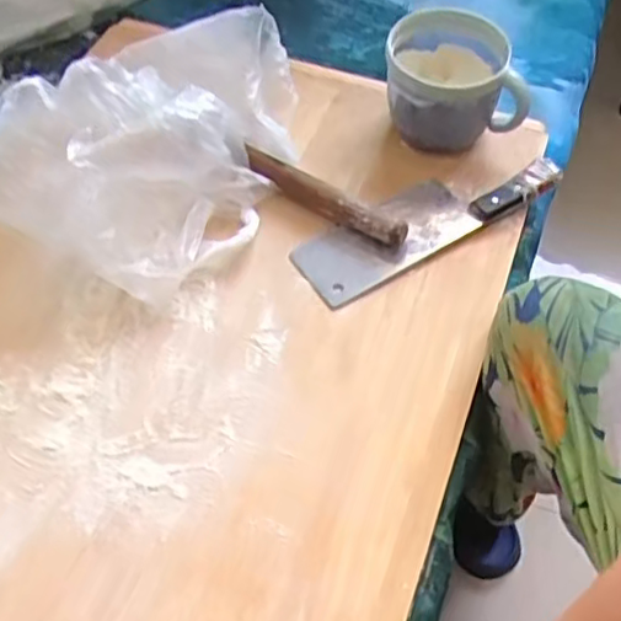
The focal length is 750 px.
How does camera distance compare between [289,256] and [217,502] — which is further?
[289,256]

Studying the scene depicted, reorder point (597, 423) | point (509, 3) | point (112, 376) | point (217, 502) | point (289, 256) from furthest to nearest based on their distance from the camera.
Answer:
1. point (509, 3)
2. point (289, 256)
3. point (112, 376)
4. point (217, 502)
5. point (597, 423)

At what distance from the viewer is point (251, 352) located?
64.0 centimetres

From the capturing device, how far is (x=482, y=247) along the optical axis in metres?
0.686

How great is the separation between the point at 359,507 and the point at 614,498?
0.187m

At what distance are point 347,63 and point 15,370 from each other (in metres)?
0.492

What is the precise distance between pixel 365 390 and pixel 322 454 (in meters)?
0.067

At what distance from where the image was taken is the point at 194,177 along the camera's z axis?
673mm

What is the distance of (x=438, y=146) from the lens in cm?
76.5

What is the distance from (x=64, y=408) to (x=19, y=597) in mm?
146

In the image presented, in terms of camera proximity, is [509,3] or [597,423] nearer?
[597,423]

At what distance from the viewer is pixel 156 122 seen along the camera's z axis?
2.026 ft

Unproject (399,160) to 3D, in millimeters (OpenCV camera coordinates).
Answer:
(92, -154, 776)

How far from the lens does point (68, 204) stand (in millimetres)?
629

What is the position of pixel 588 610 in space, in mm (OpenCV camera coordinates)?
(119, 129, 307)

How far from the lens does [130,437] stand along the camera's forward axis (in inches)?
23.44

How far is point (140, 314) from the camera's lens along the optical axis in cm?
66.0

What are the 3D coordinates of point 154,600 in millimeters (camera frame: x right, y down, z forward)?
(-108, 202, 521)

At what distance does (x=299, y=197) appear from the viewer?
72.0cm

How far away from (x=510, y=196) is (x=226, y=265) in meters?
0.275

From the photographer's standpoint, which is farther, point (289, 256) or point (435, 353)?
point (289, 256)

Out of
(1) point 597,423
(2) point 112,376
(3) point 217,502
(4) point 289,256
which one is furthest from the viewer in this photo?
(4) point 289,256

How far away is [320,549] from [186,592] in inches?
3.85
